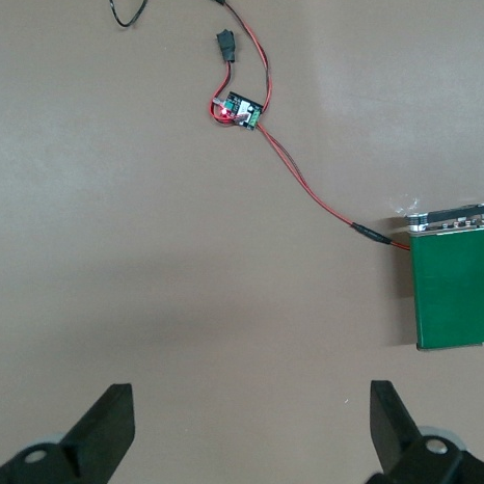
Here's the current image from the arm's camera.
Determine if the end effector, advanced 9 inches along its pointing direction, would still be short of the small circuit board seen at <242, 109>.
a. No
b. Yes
b
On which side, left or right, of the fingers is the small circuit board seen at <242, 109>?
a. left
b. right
a
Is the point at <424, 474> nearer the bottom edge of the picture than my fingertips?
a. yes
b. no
a
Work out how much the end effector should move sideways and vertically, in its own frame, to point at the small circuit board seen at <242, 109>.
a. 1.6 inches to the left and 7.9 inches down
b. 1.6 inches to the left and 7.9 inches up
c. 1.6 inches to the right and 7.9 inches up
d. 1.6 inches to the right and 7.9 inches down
b
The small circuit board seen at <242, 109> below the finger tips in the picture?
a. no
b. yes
a
